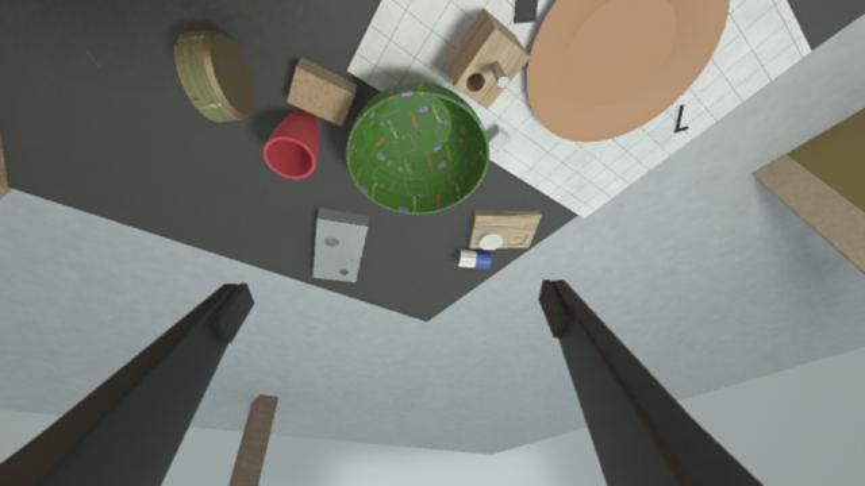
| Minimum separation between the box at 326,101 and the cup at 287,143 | 0.4 inches |
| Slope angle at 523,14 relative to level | 0 deg |
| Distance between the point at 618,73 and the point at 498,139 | 6.4 inches |
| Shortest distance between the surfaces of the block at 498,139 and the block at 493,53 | 2.4 inches |
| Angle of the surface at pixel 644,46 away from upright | 90 deg |
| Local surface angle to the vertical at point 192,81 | 71 deg |
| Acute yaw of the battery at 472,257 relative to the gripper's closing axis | 13 deg |
